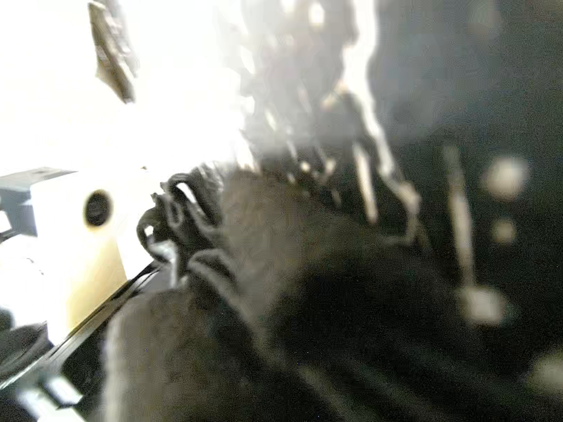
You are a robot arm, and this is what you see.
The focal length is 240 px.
<question>How far is the point at x=92, y=208 from me, looking through this camera (millimeters)? No need to be exact.</question>
<answer>approximately 122 mm</answer>
<question>Checking: how far is the point at x=50, y=269 from the point at x=330, y=376 (millimeters)? No need to be exact.</question>
<answer>approximately 136 mm</answer>
<question>Determine whether the point at x=42, y=213 is located at a distance greater than 40 mm from the camera. Return a boolean.</question>
<answer>true</answer>
<question>distance from the point at x=20, y=233 to the point at x=42, y=213 (millimeters)? No need to be exact.</question>
<answer>approximately 11 mm</answer>
